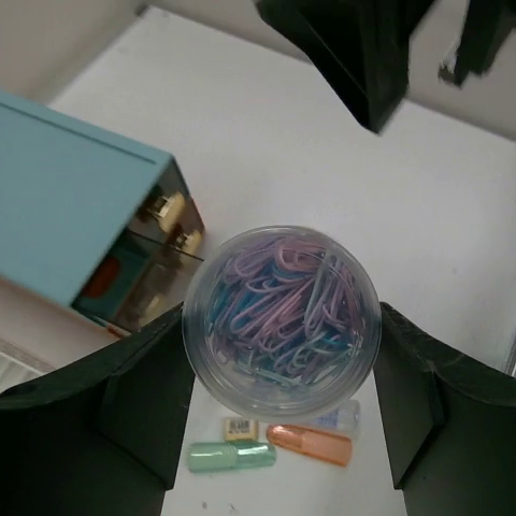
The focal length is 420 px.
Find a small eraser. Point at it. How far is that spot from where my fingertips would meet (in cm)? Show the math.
Where the fingertips would meet: at (283, 310), depth ≈ 14.9 cm
Small eraser: at (240, 429), depth ≈ 41.5 cm
Forward = object depth − fingertip depth = 41.5 − 14.9 = 26.6 cm
Right of the fingertips ≈ -5.3 cm
Down from the fingertips ≈ 14.7 cm
Straight-line distance = √(forward² + right² + down²) = √(26.6² + (-5.3)² + 14.7²) = 30.9 cm
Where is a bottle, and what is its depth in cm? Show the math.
Pixel: (243, 454)
Edges: (187, 458), (275, 453)
Size in pixels = √((275 − 187)² + (458 − 453)²) = 88 px
True size ≈ 8.5 cm
Distance from the camera = focal length × true size / size in pixels = 420 × 8.5 / 88 = 40.6 cm
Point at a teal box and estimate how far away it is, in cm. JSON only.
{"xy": [52, 188], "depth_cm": 37.4}
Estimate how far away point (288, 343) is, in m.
0.133
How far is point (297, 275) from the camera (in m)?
0.135
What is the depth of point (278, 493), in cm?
40.2
